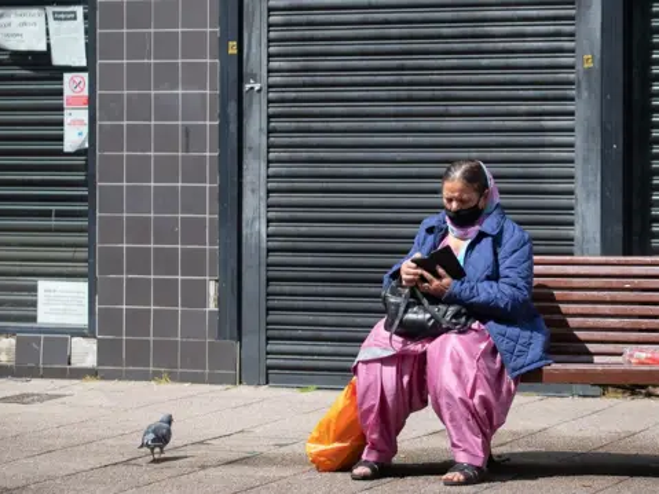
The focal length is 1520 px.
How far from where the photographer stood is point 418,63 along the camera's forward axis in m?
9.97

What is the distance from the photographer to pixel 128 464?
7307mm

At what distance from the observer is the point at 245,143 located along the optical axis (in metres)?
10.2

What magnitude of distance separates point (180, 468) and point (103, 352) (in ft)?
11.4

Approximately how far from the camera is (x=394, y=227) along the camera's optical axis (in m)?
10.0

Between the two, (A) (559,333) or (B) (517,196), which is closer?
(A) (559,333)

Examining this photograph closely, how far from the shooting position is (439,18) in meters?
9.93

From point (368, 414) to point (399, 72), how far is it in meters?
3.75

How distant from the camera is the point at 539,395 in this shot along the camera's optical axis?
31.9 feet

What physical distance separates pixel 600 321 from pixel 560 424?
1427 millimetres

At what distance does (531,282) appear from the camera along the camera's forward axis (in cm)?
686

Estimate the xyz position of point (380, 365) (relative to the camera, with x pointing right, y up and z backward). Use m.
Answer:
(0.23, -0.53, -6.82)

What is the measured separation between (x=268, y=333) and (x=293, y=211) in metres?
0.85

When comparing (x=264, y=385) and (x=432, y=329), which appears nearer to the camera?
(x=432, y=329)

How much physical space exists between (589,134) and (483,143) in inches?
27.2

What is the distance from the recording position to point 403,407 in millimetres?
6836

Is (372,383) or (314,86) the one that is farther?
(314,86)

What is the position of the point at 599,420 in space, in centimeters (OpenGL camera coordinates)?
(154, -99, -868)

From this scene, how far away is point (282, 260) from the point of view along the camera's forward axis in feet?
33.5

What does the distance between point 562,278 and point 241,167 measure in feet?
11.3

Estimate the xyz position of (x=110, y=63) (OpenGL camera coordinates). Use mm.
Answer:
(-1514, 1266, -10469)
